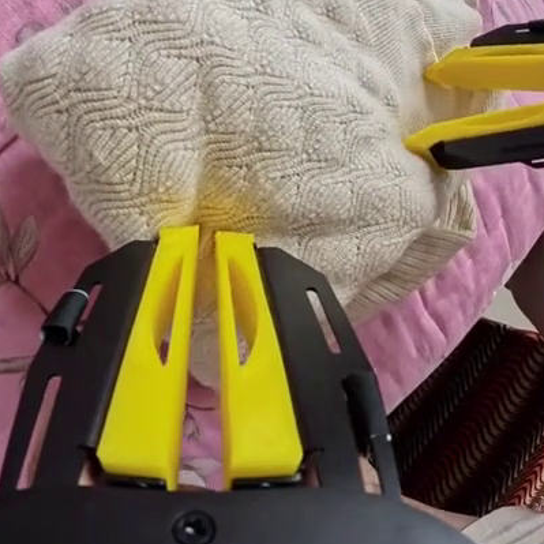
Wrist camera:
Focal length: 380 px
Need depth of the point at [72, 421] from the camera. (Unit: centimetres)

6.4

Need depth of the point at [460, 262] from the camera. (Unit: centimetres)

31.5

Need depth of the point at [456, 289] from the camera. (Unit: centimetres)

32.3

Need depth of the point at [480, 11] from the camera. (Unit: centimetres)

27.4

